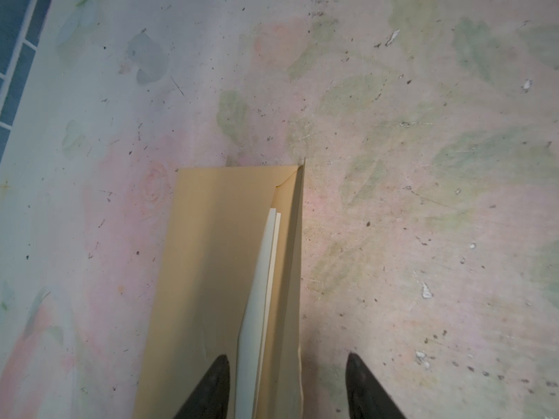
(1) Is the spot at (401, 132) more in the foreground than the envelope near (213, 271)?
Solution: Yes
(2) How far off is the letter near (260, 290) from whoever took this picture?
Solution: 15.4 centimetres
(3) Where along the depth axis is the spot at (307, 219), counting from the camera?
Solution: 15.4 centimetres
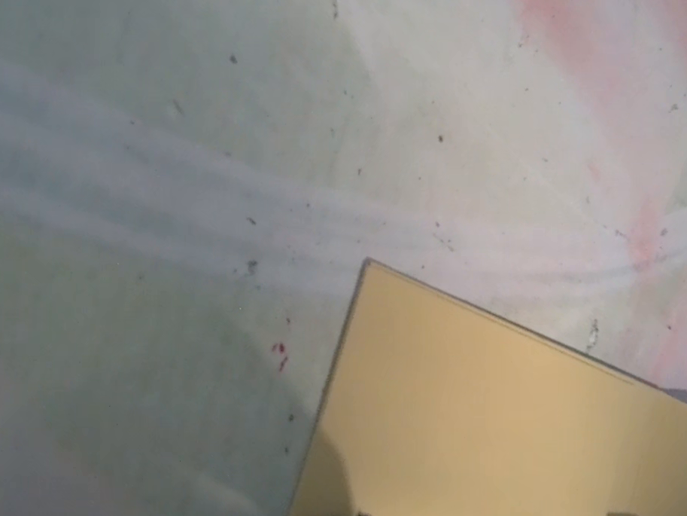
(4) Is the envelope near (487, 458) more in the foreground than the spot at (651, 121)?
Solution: Yes
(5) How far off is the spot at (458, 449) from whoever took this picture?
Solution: 11.4 centimetres
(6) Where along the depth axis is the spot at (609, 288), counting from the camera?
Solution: 14.0 centimetres
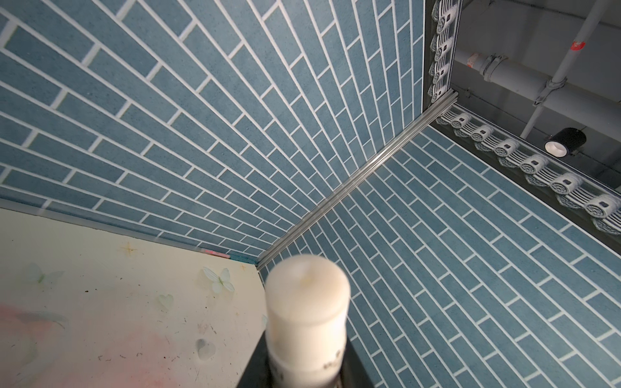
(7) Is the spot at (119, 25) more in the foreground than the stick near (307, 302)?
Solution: No
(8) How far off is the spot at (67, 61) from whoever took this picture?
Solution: 30.6 centimetres
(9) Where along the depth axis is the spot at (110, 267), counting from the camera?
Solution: 42.9 centimetres
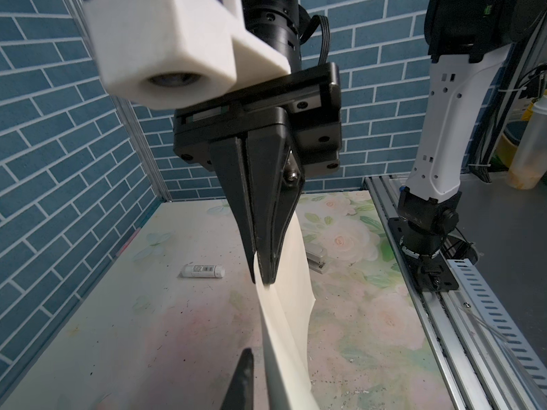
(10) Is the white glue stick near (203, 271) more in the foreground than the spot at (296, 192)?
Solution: No
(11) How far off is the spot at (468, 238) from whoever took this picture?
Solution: 52.6 centimetres
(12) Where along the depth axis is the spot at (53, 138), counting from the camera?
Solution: 50.5 centimetres
